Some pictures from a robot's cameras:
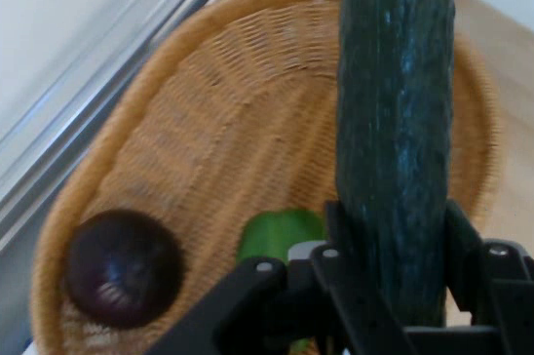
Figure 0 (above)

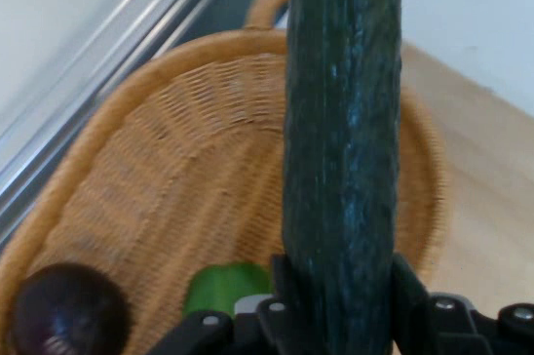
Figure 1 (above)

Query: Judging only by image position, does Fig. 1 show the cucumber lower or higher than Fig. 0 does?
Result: lower
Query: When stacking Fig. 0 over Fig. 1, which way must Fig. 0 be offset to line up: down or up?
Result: down
